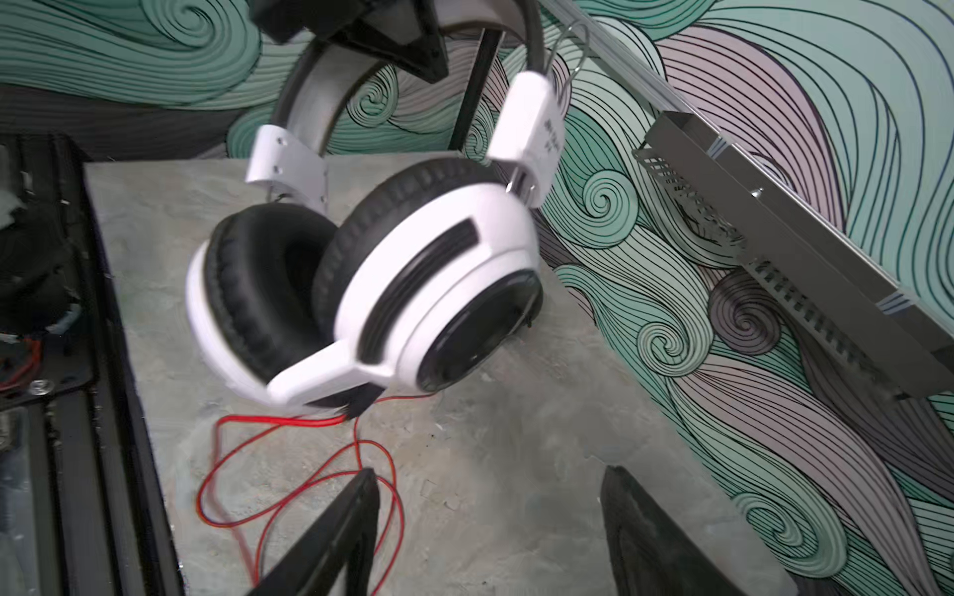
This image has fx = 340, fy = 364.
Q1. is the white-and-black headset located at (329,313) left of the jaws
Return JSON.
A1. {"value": true}

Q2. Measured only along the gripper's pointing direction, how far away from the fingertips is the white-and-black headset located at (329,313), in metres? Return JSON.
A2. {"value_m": 0.040}

